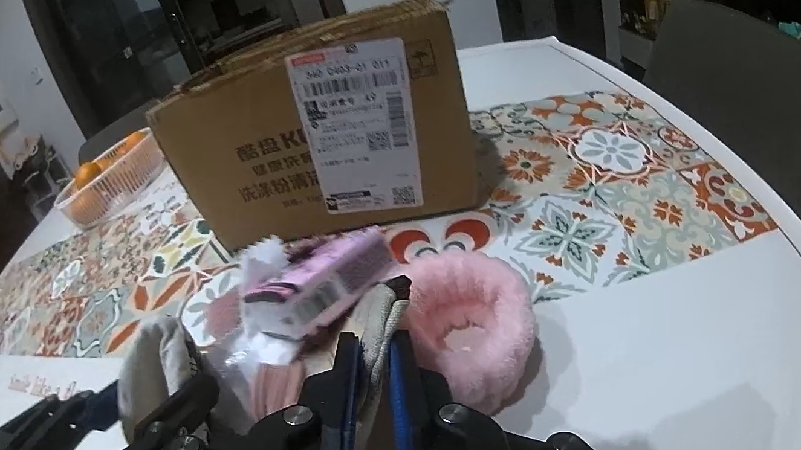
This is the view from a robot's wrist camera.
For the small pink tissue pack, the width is three centimetres.
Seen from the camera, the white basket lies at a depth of fifty-four centimetres.
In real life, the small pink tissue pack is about seven centimetres long.
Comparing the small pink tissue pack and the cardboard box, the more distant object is the cardboard box.
